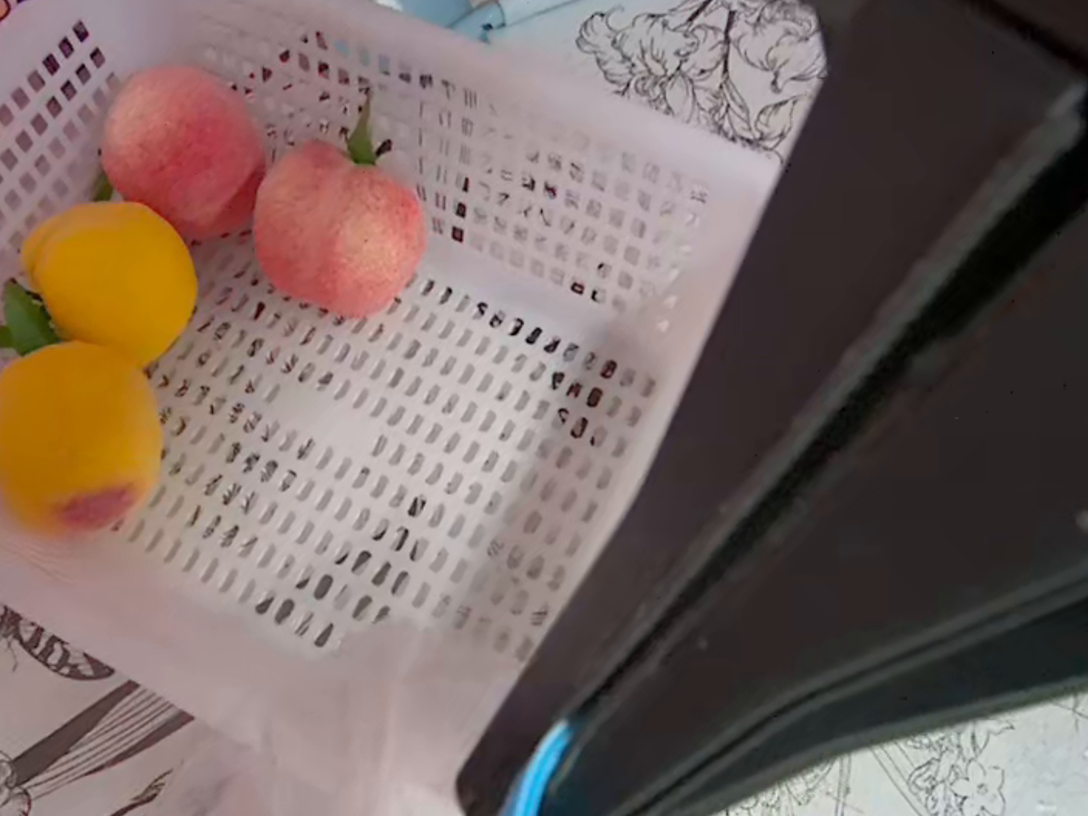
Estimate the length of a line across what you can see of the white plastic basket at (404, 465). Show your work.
True size ≈ 26.6 cm
Edges: (60, 632), (409, 18)
Apparent size = √((409 - 60)² + (632 - 18)²) = 706 px
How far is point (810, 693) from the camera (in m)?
0.083
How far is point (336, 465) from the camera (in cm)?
46.3
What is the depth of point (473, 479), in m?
0.459
